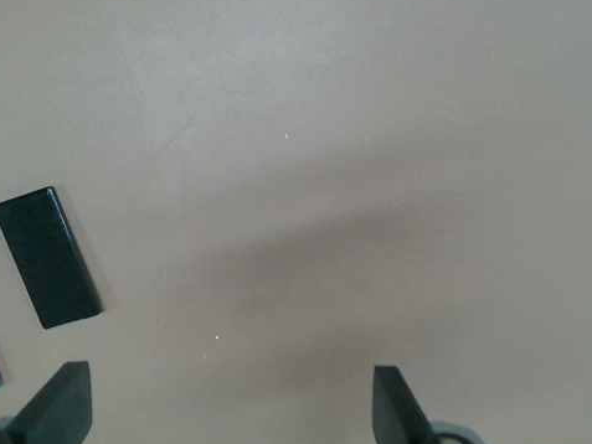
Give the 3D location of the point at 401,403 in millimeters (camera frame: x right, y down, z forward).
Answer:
(27, 46, 126)

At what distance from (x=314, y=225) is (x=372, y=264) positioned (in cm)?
8.3

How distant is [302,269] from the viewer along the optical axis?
0.560m

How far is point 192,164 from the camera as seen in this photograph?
525mm

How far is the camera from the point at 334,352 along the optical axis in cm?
58.6

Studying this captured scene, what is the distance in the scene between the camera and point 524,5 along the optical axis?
0.509m

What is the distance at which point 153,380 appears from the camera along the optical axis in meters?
0.581

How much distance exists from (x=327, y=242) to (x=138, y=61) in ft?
0.943

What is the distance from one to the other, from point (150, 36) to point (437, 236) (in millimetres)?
386

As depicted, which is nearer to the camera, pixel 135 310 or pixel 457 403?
pixel 135 310

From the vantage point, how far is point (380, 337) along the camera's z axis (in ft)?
1.917

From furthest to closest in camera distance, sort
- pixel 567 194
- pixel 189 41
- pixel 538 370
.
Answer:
1. pixel 538 370
2. pixel 567 194
3. pixel 189 41

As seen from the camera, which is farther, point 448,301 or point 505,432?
point 505,432

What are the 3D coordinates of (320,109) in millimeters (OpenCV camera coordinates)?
(26, -122, 520)

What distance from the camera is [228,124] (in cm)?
51.7

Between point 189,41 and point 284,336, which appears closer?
point 189,41

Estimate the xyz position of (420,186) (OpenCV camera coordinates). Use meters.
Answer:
(0.138, -0.040, 0.546)

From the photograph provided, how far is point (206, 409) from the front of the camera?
0.594 m

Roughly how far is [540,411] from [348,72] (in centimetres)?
47.7

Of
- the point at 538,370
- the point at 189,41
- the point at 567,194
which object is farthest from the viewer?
the point at 538,370

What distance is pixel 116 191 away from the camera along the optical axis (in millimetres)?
527

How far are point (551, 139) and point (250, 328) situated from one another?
0.403 m

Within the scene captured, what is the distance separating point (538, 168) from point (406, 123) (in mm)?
159
